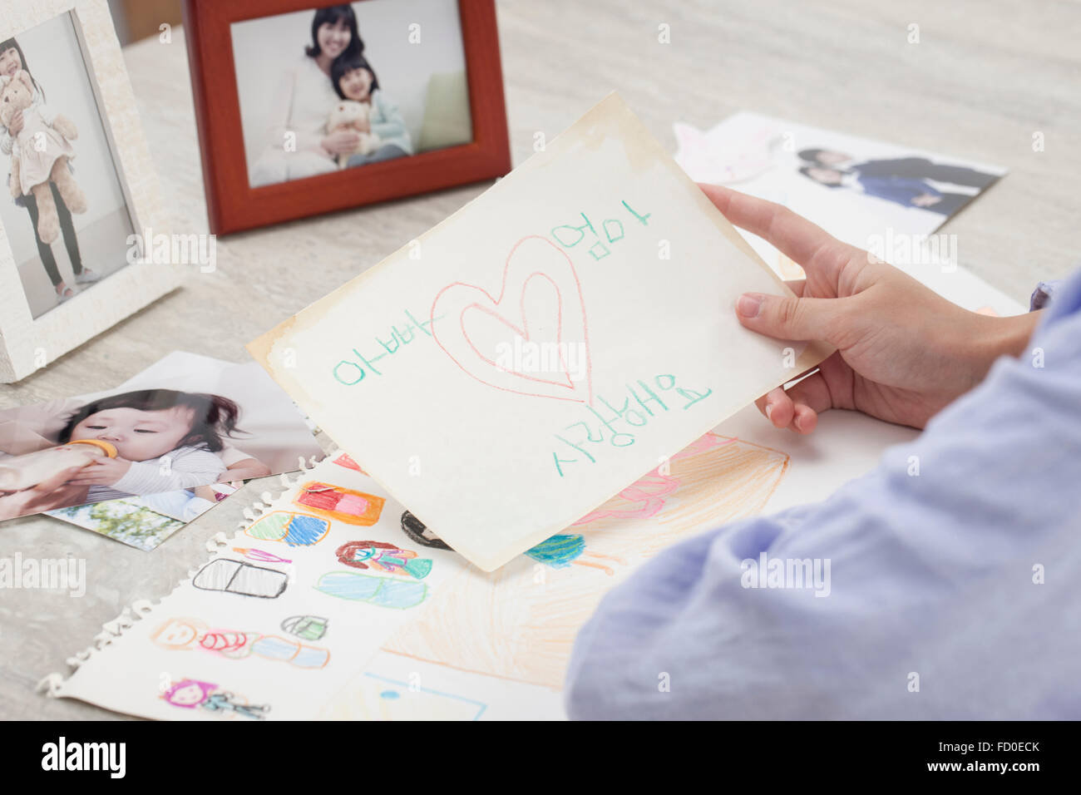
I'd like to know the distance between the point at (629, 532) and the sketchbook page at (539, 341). Around 91 millimeters.
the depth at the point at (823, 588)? Roughly 501 millimeters from the viewpoint.
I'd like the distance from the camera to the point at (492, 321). The camera is 663 millimeters from the point at (492, 321).
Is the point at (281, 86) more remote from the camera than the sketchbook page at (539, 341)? Yes.
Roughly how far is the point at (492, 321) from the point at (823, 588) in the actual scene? Estimated: 217 millimeters.
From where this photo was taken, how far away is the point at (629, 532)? Its depth is about 636 millimeters.
